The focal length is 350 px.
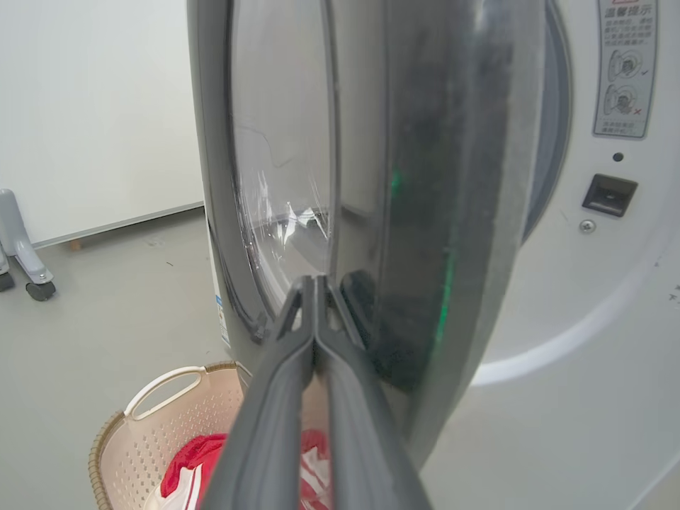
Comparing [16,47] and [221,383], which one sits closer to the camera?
[221,383]

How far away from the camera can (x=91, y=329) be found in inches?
28.60

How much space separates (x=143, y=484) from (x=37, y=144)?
86.3cm

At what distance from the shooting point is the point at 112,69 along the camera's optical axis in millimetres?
882

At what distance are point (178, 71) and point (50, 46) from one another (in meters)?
0.32

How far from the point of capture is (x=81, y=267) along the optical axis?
967 millimetres

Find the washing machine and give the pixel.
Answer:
(555, 304)

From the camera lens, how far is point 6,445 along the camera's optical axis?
0.44 metres

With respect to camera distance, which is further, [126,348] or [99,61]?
[99,61]

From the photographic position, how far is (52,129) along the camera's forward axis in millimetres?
803

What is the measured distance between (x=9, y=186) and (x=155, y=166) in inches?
14.60

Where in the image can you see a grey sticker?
(625, 66)

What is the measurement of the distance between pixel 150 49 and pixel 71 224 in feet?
1.76

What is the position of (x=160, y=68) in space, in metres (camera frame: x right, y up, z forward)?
(-0.514, 0.535, 0.965)

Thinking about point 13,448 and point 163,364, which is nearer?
point 13,448

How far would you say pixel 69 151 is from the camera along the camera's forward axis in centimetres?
84.4

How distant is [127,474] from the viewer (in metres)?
0.37

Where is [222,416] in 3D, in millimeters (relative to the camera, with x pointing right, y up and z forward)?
(-173, -237, 476)

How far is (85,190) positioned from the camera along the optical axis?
89.3cm
